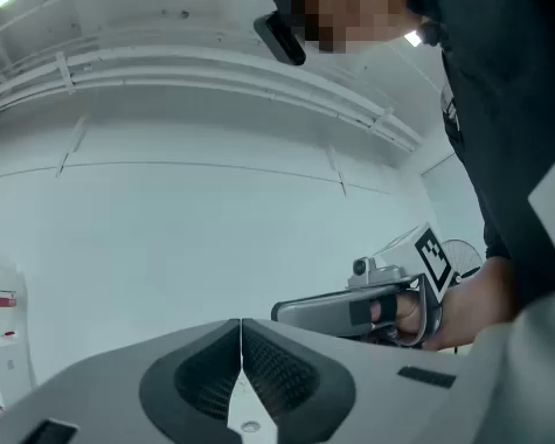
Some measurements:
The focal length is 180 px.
Say which is nearer to the lens: the point at (353, 108) or the point at (297, 219).
Answer:
the point at (297, 219)
Taking 5.8 ft as the threshold, is the point at (224, 220) beyond it from the camera? Yes or no?
Answer:
no
What is the distance between the camera and the point at (217, 179)?
Answer:
3.8 ft
